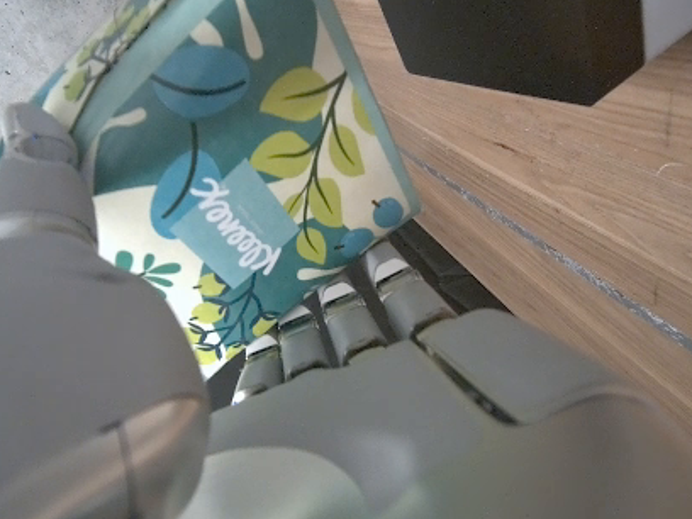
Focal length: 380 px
the depth at pixel (x=536, y=46) (cm)? Leave out the unit.
Answer:
17.1
Has pixel (x=662, y=126) got more than 15 cm of space between it and the camera?
Answer:
yes
Is pixel (x=652, y=65) further away from the camera than pixel (x=558, y=145)?
Answer:
no
If you stretched a string from pixel (x=558, y=145) straight to pixel (x=433, y=94), how long would it be (cm)? Leave out the unit.
Answer:
18.6
How far is pixel (x=433, y=94) from me, looking through this camera (cm)? Leave out the unit.
Answer:
48.0
Give an estimate of the distance between pixel (x=652, y=65) and pixel (x=536, y=46). Report lengths in cm. Leave out the unit.
Answer:
10.6
Looking at this photo, what's the depth of pixel (x=574, y=73) (cm)? Leave out the unit.
Answer:
16.0
